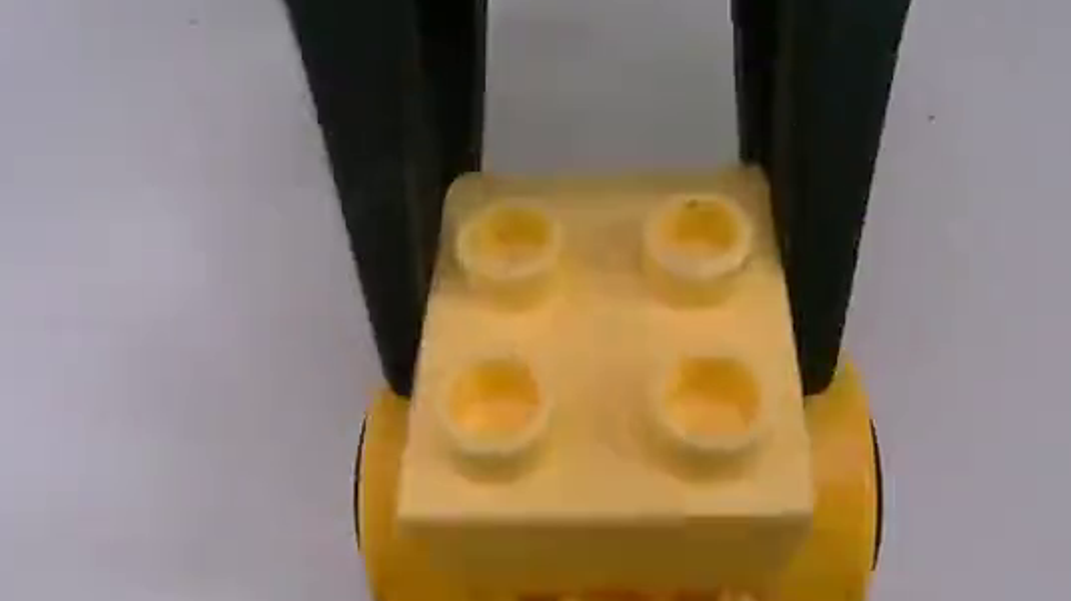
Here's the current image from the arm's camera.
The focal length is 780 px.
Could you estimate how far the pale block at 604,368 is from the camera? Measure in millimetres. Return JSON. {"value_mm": 67}
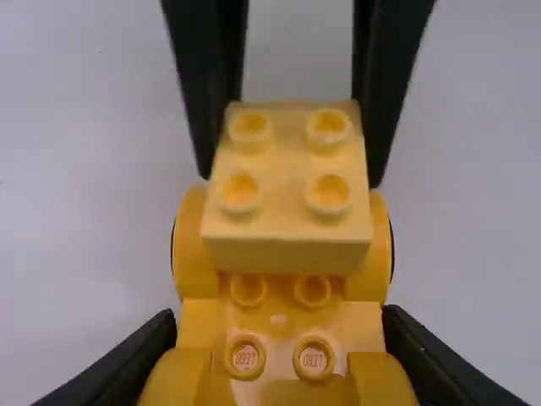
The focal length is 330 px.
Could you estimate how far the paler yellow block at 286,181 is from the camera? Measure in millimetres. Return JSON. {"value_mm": 69}
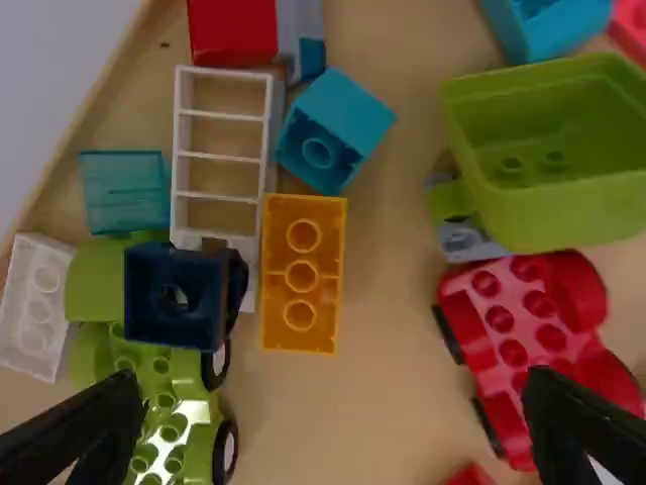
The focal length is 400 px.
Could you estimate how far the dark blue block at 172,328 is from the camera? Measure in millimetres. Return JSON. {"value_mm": 140}
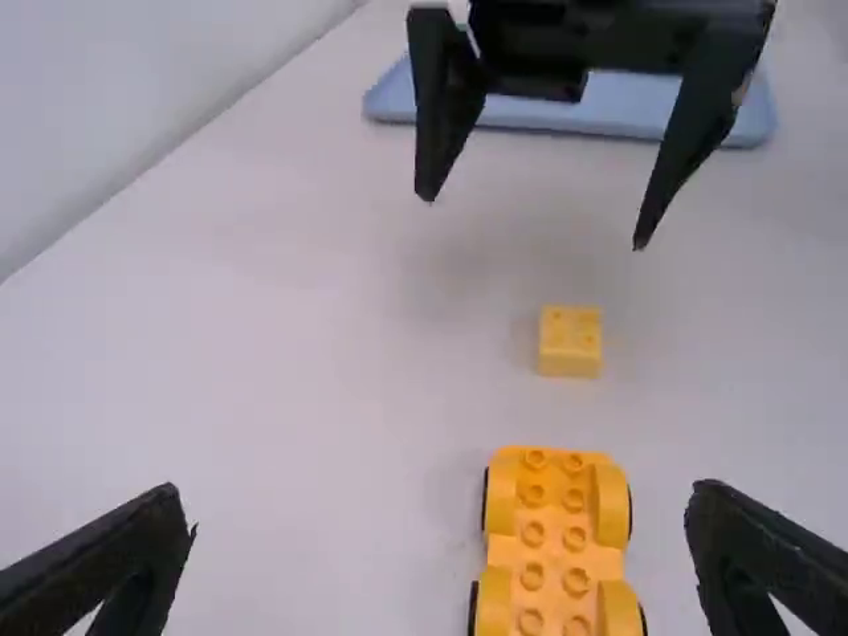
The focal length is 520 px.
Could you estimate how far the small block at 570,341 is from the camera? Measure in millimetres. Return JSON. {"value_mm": 274}
